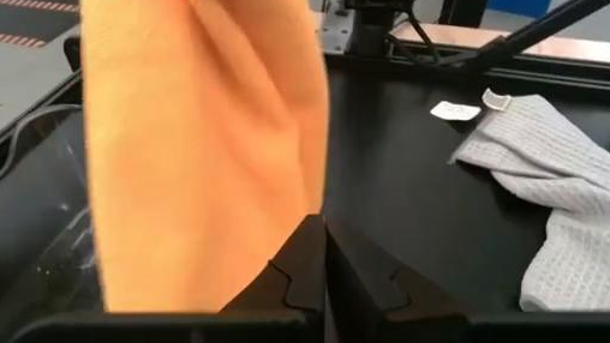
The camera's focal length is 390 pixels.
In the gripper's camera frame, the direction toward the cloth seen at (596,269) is down.
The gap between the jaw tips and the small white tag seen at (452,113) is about 41.9 cm.
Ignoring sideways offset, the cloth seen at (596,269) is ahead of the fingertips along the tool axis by 16.3 cm.
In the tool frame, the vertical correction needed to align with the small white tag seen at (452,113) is 4.5 cm down.
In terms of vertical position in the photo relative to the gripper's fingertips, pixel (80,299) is further down.
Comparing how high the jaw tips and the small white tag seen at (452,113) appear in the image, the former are lower.
